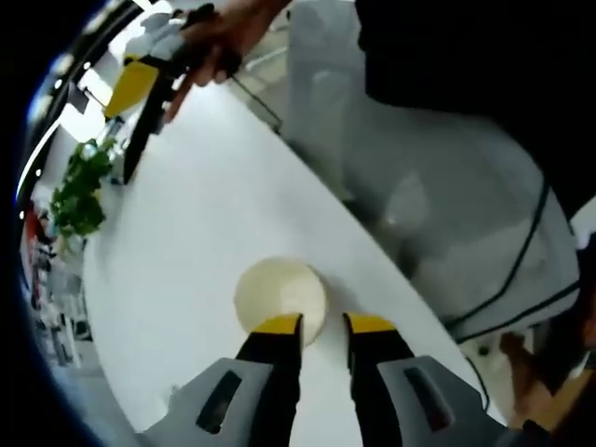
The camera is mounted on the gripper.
- I'm trying to figure out if the spot at pixel column 230, row 304 or the spot at pixel column 160, row 251 is closer to the camera. Which?
- The spot at pixel column 230, row 304 is closer to the camera.
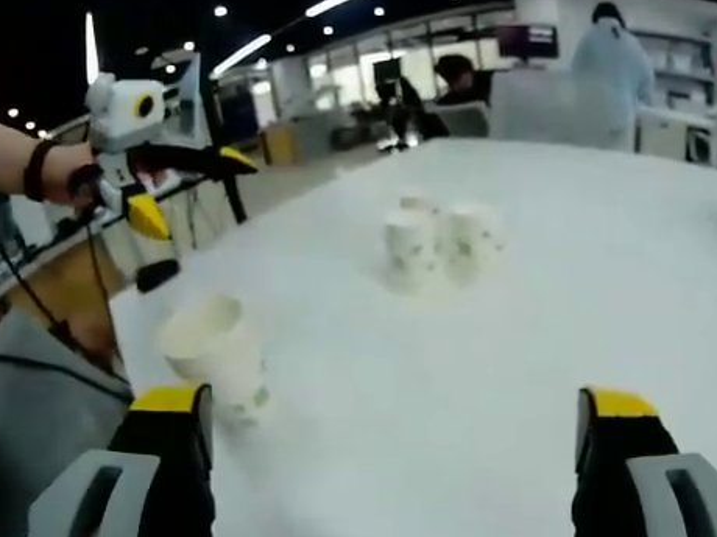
- I'm trying to figure out if the spot at pixel column 324, row 512 or the spot at pixel column 122, row 133 is closer to the camera. Which?
- The spot at pixel column 324, row 512 is closer to the camera.
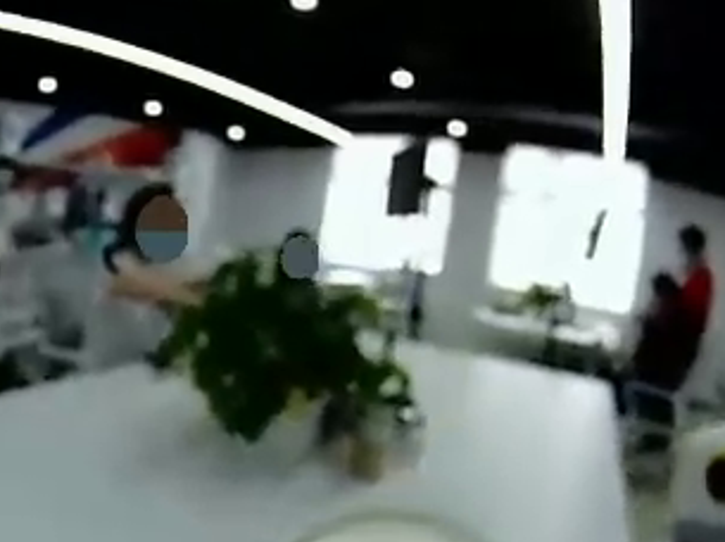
- I'm trying to figure out if the spot at pixel column 84, row 274 or the spot at pixel column 407, row 91 is closer to the camera. Which?
- The spot at pixel column 84, row 274 is closer to the camera.
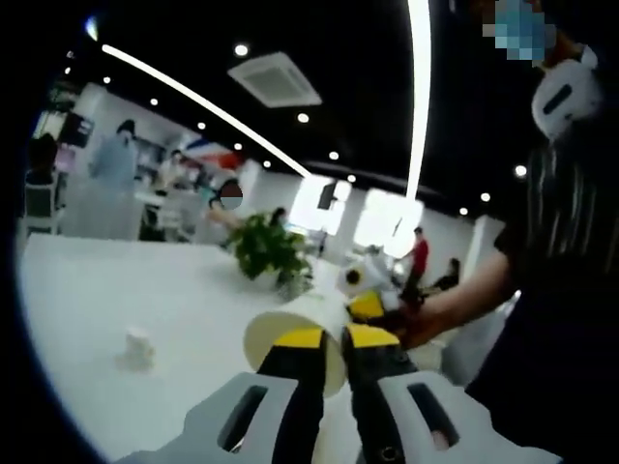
- I'm trying to figure out if the spot at pixel column 296, row 189 or the spot at pixel column 254, row 218 is closer to the camera. Which?
- The spot at pixel column 254, row 218 is closer to the camera.
